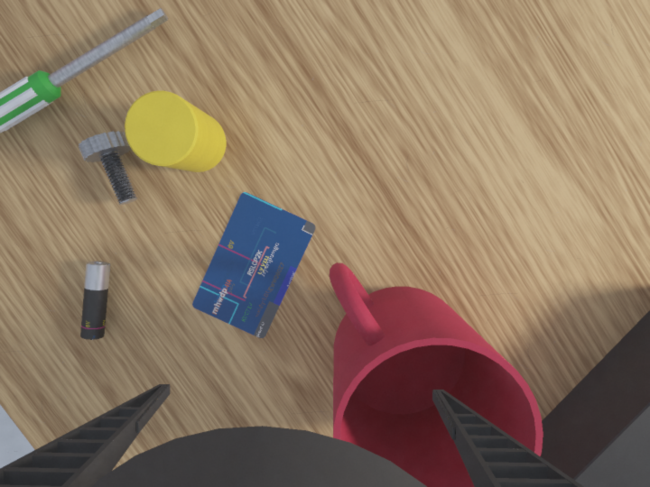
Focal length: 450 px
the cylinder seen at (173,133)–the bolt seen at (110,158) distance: 7.0 cm
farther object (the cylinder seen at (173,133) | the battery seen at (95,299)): the battery
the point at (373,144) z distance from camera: 28.8 cm
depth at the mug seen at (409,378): 30.0 cm
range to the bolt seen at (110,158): 27.3 cm
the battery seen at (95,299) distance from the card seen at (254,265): 10.4 cm
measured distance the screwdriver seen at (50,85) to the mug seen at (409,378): 29.4 cm
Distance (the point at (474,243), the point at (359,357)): 13.1 cm
